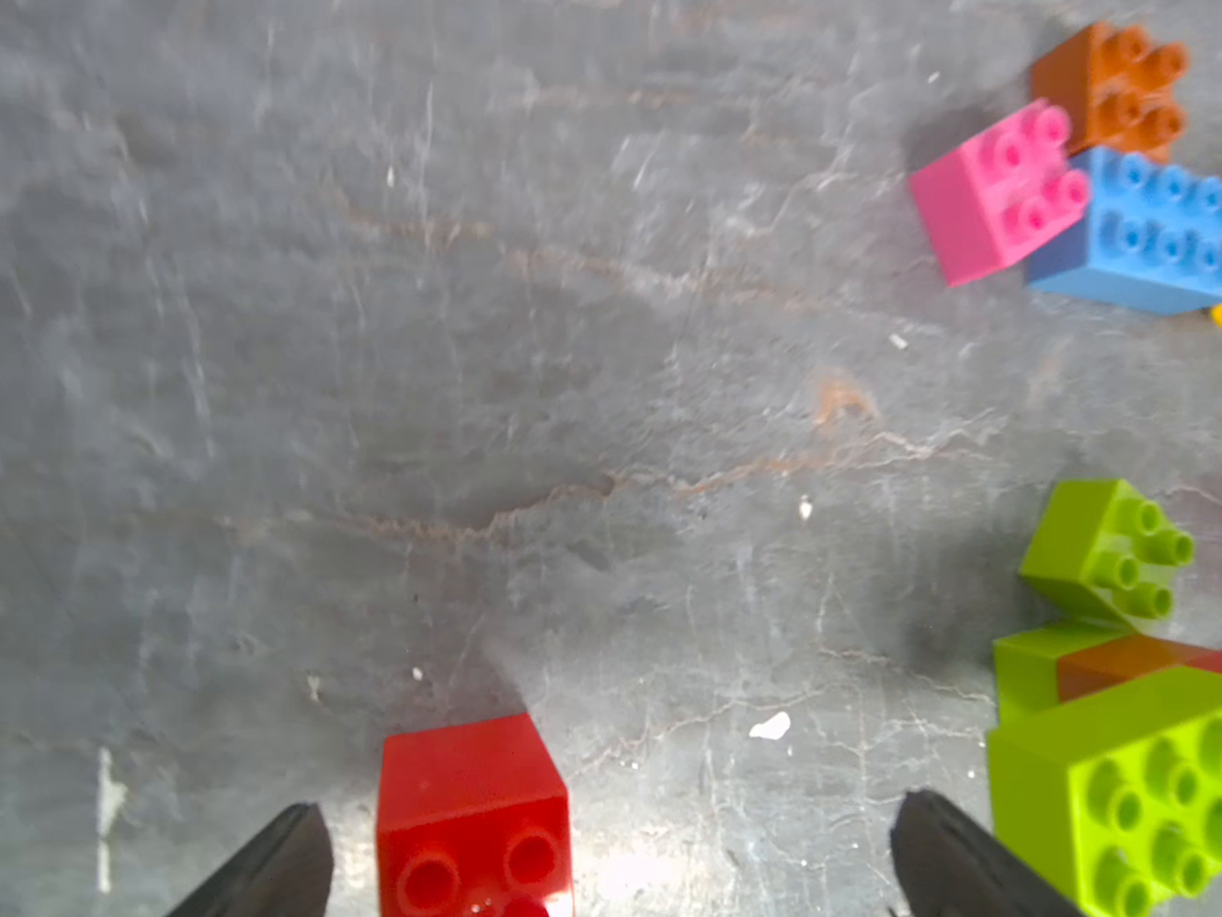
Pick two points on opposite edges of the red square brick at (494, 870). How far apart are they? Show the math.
Real span: about 3.1 cm
Edge pixels: (377, 877), (571, 866)
Apparent span = sqrt((571 - 377)^2 + (877 - 866)^2) = 194 px
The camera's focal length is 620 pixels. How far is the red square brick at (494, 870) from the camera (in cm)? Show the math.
Distance = focal length * real span / apparent span = 620 * 3.1 / 194 = 9.9 cm
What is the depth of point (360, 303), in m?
0.13
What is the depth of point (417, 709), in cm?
13.5
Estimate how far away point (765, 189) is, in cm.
16.1
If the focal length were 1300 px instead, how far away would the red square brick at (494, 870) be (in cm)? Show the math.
Distance = focal length * real span / apparent span = 1300 * 3.1 / 194 = 20.8 cm
